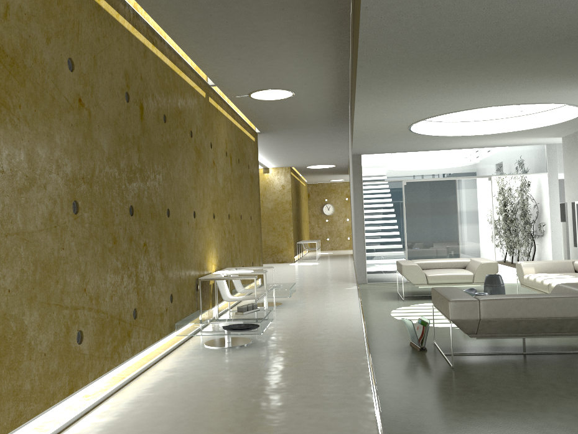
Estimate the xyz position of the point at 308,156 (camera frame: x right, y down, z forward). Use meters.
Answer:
(0.59, -1.79, 16.39)

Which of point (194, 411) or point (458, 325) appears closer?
point (194, 411)

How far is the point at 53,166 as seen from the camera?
3551 mm

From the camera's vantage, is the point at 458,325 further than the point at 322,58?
No

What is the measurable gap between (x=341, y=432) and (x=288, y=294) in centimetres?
545

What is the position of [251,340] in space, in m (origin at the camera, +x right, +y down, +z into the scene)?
(-0.42, 1.37, 6.14)

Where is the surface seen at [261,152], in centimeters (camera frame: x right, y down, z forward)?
(-75, -176, 1511)

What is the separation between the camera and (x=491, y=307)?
463 cm

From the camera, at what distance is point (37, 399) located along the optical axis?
10.7 feet

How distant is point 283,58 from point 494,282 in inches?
153

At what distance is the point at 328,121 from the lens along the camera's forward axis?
10974 mm

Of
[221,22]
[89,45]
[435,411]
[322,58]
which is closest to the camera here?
[435,411]

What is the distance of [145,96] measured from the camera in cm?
529

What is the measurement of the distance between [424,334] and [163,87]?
3672mm

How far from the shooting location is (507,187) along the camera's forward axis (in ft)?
42.3

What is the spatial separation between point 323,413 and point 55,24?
124 inches

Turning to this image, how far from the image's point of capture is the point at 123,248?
4612mm

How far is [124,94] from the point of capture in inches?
188

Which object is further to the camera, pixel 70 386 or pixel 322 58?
pixel 322 58

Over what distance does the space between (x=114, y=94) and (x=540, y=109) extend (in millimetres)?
7103

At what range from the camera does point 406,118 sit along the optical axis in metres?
7.78

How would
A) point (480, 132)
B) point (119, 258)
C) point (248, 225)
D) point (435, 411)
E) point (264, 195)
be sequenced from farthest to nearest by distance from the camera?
1. point (264, 195)
2. point (248, 225)
3. point (480, 132)
4. point (119, 258)
5. point (435, 411)

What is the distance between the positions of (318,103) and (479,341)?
5.01m
